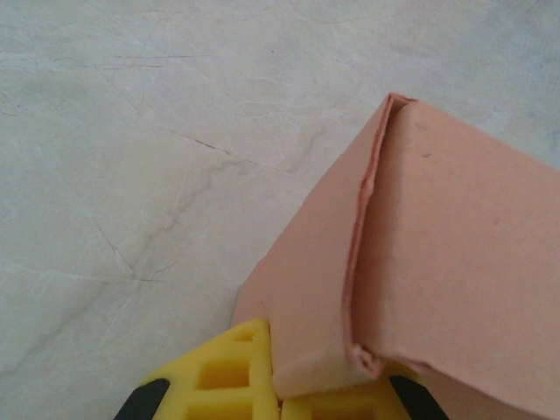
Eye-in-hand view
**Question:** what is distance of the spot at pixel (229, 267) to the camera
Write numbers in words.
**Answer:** Five inches.

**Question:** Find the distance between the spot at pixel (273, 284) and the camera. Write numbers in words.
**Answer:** Four inches.

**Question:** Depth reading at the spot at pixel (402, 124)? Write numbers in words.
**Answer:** Three inches.

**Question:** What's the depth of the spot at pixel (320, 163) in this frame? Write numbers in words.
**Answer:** Seven inches.

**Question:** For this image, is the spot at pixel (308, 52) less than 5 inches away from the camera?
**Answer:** No.

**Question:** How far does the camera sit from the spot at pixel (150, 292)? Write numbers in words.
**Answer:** Five inches.

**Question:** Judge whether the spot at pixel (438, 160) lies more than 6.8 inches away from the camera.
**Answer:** No.

